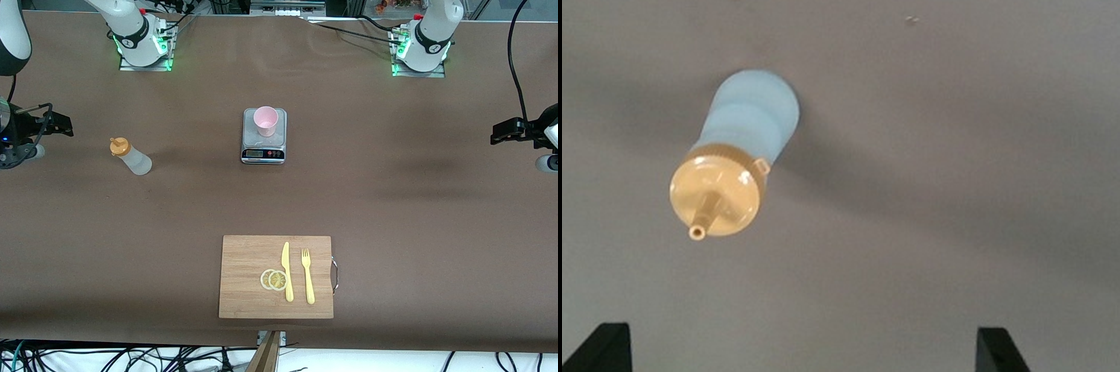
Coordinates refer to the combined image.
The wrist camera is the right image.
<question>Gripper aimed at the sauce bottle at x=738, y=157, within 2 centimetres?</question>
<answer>no</answer>
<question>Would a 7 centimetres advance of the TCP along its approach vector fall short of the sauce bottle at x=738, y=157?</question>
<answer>yes</answer>
